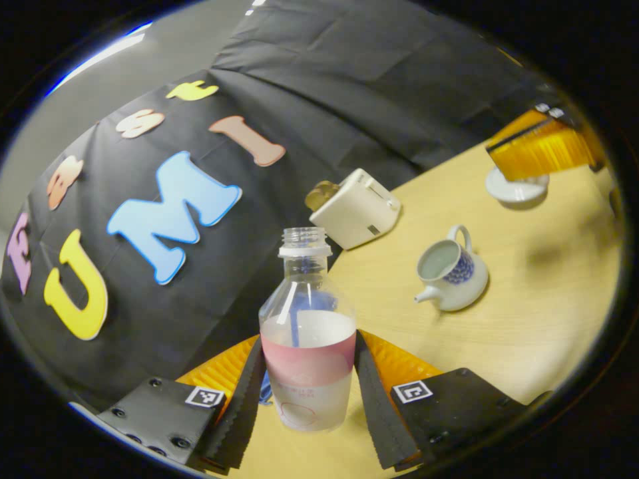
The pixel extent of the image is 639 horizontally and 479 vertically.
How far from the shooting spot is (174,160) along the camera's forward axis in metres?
0.544

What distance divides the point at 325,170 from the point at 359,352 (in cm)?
72.3

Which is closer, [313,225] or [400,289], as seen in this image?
[400,289]

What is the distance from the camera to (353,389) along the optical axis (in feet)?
0.717

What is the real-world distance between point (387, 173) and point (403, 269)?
450mm

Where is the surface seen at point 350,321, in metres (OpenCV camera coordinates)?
(0.019, 0.054, 0.114)

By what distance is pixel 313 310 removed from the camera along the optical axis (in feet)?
0.357

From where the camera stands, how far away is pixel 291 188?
698mm

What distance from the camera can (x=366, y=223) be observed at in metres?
0.523

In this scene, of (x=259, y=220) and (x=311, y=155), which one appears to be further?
(x=311, y=155)

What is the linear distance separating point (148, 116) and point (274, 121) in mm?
568

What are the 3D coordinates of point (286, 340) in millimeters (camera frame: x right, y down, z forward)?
(-17, 62, 102)

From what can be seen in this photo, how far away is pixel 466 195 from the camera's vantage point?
35.4 cm

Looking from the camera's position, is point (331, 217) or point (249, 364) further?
point (331, 217)

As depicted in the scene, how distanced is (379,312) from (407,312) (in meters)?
0.067

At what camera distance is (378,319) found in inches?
12.82

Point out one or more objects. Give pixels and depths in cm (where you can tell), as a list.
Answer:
- lid (516,188)
- teapot (451,273): 19.0 cm
- bottle (308,345): 10.0 cm
- desk (514,319)

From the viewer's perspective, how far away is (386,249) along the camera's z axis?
1.628 feet
